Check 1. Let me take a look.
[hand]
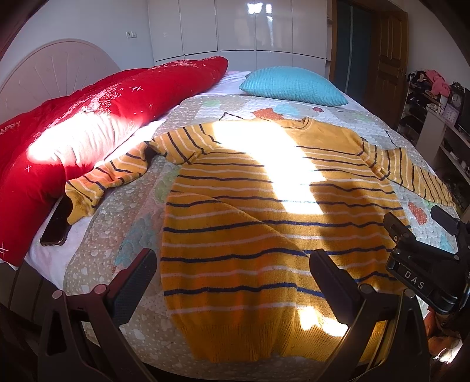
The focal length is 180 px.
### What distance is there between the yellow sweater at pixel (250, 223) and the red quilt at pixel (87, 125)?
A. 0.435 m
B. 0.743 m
A

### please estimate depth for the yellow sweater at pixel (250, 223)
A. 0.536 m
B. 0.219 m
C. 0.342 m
B

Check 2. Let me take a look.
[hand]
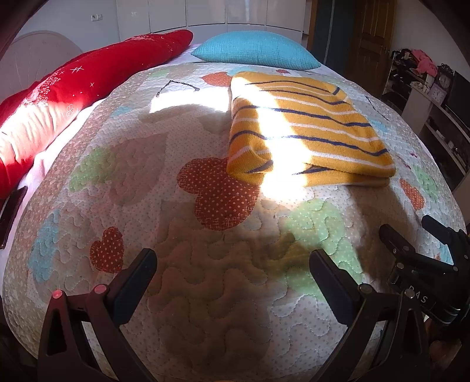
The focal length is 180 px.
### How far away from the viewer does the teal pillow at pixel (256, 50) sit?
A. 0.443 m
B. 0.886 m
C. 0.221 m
A

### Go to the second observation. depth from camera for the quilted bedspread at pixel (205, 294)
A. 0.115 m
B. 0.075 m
A

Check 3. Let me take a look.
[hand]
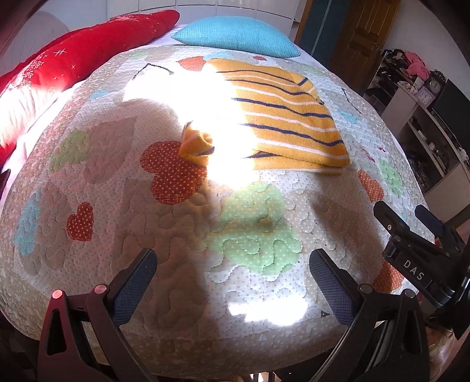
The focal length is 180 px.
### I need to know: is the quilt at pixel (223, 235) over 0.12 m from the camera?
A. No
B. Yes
B

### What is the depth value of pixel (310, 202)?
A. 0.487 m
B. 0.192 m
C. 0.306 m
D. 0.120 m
B

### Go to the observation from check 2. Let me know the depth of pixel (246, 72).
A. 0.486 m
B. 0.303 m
B

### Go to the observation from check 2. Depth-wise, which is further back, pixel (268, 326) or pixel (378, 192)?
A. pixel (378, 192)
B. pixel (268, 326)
A

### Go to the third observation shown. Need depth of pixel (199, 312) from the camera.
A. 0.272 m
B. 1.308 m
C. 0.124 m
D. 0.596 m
C

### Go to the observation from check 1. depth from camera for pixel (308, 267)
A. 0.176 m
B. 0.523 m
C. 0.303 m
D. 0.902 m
A

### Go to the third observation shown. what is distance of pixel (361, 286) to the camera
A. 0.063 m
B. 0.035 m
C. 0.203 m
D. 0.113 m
A

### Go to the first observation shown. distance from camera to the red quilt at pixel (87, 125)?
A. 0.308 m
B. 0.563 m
A

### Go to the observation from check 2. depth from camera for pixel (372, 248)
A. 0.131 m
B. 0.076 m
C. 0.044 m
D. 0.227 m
A

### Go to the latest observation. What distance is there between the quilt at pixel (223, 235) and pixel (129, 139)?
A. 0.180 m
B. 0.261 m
A

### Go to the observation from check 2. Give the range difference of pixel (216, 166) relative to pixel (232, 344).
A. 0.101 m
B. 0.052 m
A

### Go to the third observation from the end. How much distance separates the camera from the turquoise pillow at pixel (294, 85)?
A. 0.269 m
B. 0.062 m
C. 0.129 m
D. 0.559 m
D

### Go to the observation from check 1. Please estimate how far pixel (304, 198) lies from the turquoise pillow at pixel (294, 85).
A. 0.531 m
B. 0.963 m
A

